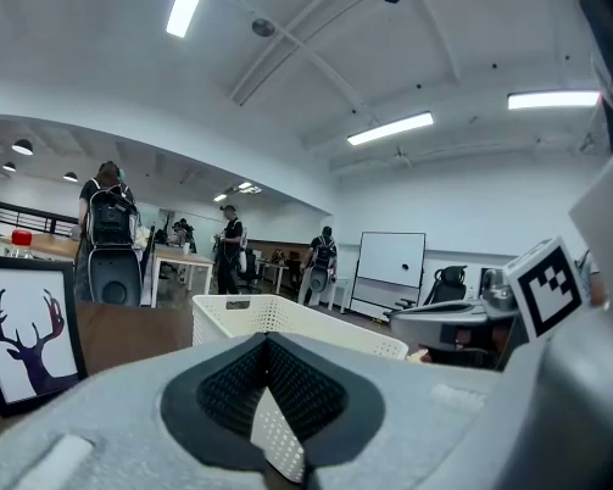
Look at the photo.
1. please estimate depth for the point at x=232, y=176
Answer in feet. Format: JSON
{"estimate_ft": 8.8}
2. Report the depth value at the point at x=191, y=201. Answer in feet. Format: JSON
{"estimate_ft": 14.8}
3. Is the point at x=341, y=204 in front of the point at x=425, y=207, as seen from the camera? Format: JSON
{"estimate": false}
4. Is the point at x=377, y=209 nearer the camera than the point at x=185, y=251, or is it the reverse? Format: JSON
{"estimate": "point at x=185, y=251"}
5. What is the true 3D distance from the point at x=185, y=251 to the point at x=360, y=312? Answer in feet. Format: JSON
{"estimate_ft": 11.3}
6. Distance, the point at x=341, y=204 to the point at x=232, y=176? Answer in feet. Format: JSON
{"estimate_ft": 8.4}
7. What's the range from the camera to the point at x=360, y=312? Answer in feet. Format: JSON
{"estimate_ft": 11.9}
